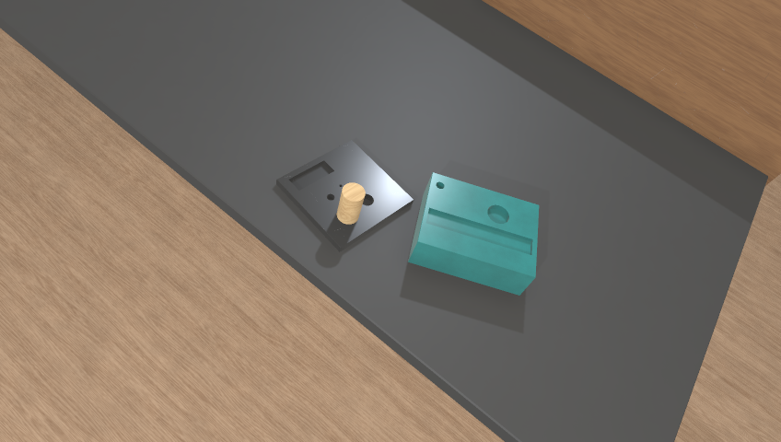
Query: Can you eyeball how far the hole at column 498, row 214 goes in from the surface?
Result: Approximately 0.010 meters
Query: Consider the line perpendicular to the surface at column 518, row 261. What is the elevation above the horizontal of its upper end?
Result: Approximately 90 deg
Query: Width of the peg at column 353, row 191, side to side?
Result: Approximately 0.034 meters
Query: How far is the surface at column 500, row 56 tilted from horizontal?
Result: Approximately 0 deg
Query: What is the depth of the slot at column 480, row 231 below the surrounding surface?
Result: Approximately 0.006 meters
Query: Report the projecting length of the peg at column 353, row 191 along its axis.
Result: Approximately 0.057 meters
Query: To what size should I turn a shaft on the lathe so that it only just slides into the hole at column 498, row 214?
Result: Approximately 0.035 meters
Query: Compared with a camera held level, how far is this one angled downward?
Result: Approximately 53 deg
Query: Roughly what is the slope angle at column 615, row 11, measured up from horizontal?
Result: Approximately 90 deg
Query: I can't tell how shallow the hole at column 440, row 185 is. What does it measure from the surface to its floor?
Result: Approximately 0.013 meters
